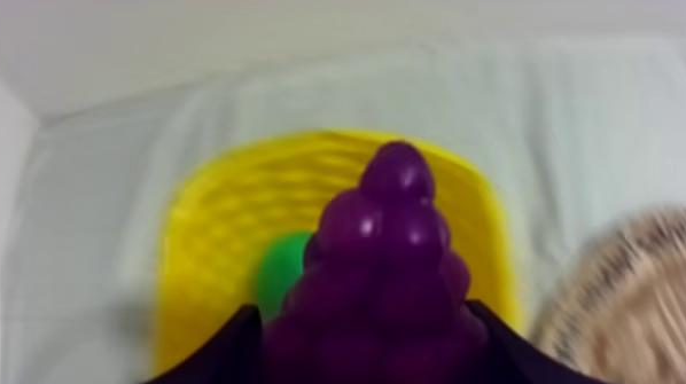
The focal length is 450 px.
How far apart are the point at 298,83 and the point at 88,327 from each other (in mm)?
311

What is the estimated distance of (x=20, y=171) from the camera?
17.20 inches

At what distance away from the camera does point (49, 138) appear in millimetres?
457

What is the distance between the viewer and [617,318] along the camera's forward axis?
0.289 meters

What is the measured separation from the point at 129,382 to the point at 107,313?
0.222 ft

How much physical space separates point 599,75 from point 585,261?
208 millimetres

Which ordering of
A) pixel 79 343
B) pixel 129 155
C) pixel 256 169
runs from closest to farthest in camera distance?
pixel 256 169 → pixel 79 343 → pixel 129 155

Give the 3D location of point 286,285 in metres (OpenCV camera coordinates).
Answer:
(-0.037, 0.061, 0.282)

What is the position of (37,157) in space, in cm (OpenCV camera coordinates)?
(-37.3, -4.4, 44.7)

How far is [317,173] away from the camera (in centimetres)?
29.1

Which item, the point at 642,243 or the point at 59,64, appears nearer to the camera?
the point at 642,243

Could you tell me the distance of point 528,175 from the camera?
357mm

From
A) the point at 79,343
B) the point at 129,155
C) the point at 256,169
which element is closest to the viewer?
the point at 256,169

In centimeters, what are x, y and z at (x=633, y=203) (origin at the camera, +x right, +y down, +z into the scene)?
(25.7, 0.9, 33.1)

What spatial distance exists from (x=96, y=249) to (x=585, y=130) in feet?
1.577

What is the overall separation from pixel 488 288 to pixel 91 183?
39.6 cm

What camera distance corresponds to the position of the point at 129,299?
1.166 ft

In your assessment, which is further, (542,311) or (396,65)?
(396,65)

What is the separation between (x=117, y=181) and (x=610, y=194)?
470 mm

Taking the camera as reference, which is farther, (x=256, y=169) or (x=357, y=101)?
(x=357, y=101)

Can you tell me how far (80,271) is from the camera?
0.374 m

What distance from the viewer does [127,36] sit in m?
0.397

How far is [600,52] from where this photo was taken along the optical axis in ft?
1.333
